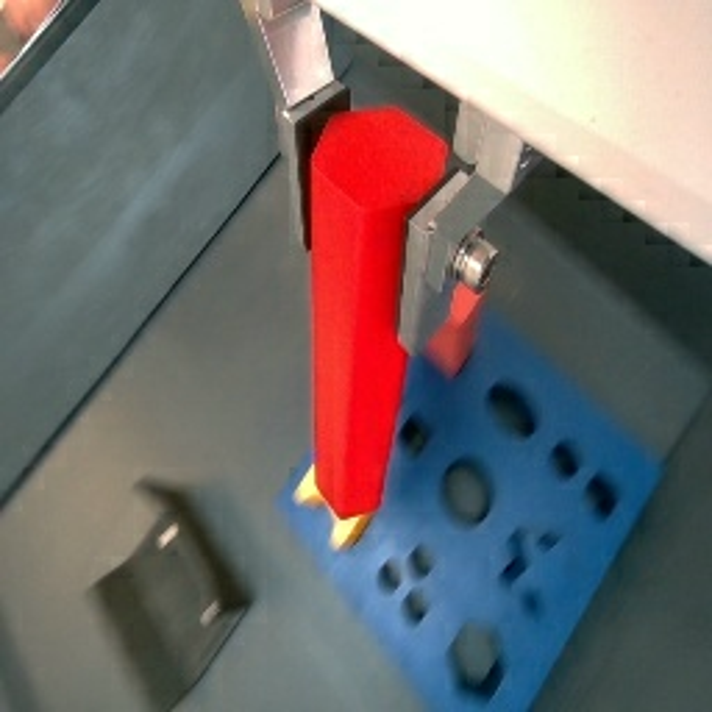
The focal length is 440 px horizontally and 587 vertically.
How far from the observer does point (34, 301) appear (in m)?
0.471

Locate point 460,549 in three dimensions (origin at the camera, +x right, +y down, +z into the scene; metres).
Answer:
(0.092, 0.119, 0.355)

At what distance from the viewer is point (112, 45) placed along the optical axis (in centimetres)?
45.4

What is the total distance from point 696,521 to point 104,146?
0.618m

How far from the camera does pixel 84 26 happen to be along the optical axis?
0.442m

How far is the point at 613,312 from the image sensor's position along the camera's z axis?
421 mm

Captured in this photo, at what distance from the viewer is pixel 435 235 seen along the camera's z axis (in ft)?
0.356

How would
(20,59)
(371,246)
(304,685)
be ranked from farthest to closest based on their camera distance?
(20,59) → (304,685) → (371,246)

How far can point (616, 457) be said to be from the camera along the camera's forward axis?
34.9cm

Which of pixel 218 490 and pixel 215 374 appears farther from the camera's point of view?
pixel 215 374

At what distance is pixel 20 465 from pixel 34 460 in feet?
0.044

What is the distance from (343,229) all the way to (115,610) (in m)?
0.424

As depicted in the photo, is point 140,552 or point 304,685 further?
point 140,552

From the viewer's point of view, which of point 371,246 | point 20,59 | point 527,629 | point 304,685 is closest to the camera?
point 371,246

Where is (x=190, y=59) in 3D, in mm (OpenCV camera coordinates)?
(-176, -249, 482)

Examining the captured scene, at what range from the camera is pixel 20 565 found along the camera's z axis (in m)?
0.479

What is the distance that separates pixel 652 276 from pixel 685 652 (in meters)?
0.231

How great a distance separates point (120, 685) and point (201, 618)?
0.100m

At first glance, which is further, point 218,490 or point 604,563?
point 218,490

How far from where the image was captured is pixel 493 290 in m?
0.450

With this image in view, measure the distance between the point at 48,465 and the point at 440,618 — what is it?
17.89 inches

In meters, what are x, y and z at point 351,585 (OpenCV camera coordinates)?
(0.003, 0.145, 0.364)

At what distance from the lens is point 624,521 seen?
33.8 centimetres
